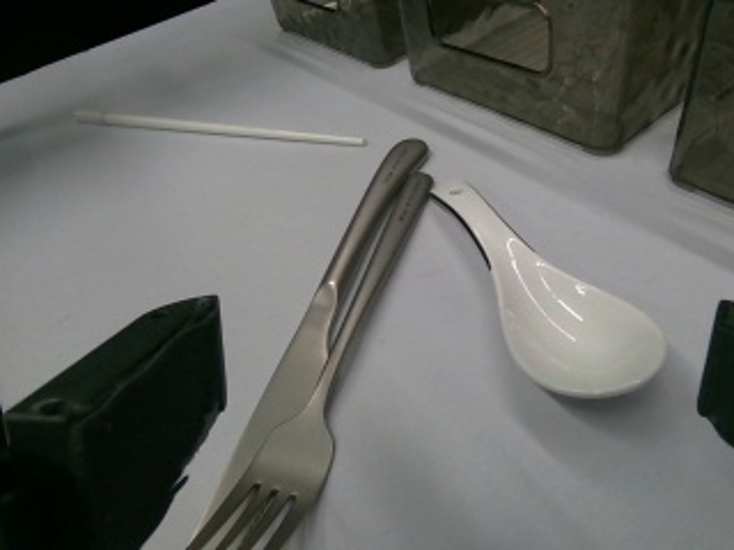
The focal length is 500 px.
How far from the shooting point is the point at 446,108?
283 mm

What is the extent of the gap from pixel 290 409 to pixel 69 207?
8.69 inches

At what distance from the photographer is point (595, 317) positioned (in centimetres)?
15.6

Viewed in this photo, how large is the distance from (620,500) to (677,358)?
5.0 centimetres

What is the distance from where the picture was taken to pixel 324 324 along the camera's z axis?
0.628 ft

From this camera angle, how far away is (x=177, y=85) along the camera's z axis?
40.3 centimetres

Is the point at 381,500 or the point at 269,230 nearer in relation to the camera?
the point at 381,500

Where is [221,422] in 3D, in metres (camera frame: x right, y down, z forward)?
(-0.049, 0.051, 0.175)

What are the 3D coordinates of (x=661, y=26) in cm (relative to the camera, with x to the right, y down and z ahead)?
(12.0, -10.2, 19.3)

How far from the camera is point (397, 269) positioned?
0.673 ft

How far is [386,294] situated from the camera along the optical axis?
0.646 feet

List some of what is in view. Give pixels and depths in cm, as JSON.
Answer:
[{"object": "ceramic spoon", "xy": [567, 328], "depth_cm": 15.9}]

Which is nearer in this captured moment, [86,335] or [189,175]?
[86,335]

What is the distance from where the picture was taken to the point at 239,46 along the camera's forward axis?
43.1cm

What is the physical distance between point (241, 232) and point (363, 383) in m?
0.114

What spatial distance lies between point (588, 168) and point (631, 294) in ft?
0.249

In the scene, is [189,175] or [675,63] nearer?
[675,63]

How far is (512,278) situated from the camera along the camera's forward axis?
6.81 inches
